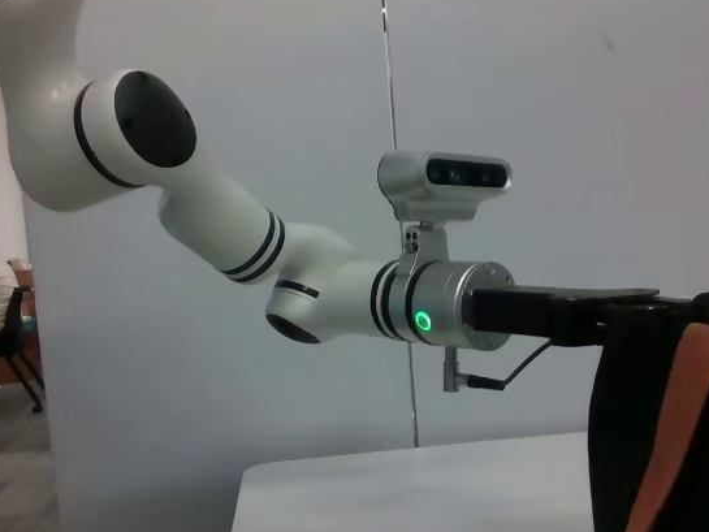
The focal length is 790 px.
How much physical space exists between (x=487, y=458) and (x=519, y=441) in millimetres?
65

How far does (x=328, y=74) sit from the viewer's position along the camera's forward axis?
0.820 metres

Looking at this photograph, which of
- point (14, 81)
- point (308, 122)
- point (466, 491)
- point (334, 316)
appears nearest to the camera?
point (14, 81)

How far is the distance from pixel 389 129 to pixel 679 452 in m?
0.571

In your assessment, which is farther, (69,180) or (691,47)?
(691,47)

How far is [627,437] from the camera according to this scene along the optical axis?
0.351 m

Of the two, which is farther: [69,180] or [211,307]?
[211,307]

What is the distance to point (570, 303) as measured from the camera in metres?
0.436

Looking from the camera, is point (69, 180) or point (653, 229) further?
point (653, 229)

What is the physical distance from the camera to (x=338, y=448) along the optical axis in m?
0.849

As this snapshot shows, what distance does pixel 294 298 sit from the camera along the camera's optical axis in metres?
0.600

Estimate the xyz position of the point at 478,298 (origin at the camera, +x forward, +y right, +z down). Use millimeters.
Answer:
(488, 77, 20)

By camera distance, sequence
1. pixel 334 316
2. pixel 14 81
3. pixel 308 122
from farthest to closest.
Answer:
pixel 308 122, pixel 334 316, pixel 14 81

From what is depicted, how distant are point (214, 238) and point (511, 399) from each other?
0.452 m

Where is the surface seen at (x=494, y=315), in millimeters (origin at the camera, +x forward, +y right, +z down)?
(477, 85, 30)

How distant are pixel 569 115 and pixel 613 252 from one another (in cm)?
15.7

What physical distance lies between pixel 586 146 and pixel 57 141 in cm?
57.2

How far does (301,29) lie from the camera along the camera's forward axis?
81.5cm

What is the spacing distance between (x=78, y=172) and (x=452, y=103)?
45.8cm

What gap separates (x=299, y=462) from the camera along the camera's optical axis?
81.1 centimetres

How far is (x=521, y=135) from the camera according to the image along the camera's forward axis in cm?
84.4

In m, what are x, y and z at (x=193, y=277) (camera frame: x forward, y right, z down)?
(0.821, -0.168, 0.012)

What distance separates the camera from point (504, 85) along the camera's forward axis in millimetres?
839
